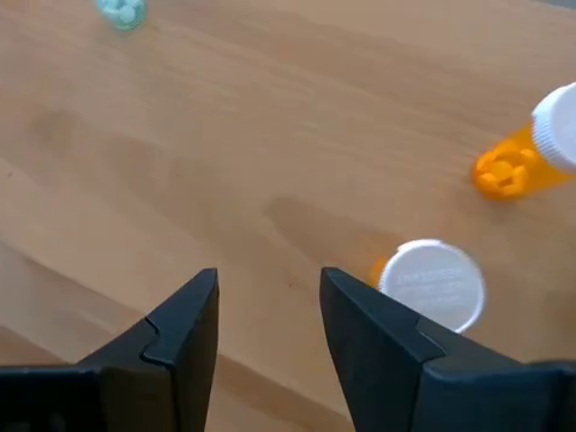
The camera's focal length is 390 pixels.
1. To hold on to the white cap at pixel column 574, row 114 for as long as possible while panning, which way should the camera go, left or right?
Right.
2. From the camera's view, which way should the gripper move to reach the white cap at pixel column 574, row 114: left or right?
Right.
